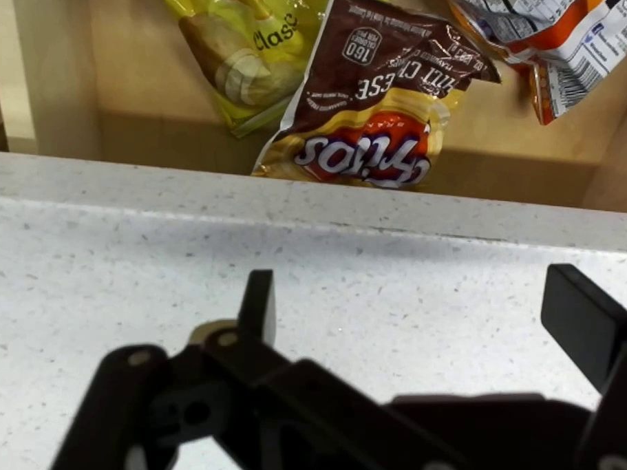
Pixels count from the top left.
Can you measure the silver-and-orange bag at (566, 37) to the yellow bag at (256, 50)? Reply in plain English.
The distance is about 160 mm.
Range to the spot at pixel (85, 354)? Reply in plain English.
I'd say 220 mm.
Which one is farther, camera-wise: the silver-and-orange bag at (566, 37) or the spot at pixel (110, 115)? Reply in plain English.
The spot at pixel (110, 115) sits farther back.
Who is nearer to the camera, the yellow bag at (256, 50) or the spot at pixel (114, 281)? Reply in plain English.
Pretty sure it's the spot at pixel (114, 281).
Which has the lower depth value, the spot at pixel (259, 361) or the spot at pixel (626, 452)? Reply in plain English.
Closer: the spot at pixel (626, 452)
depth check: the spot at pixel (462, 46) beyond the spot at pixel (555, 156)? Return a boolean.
false
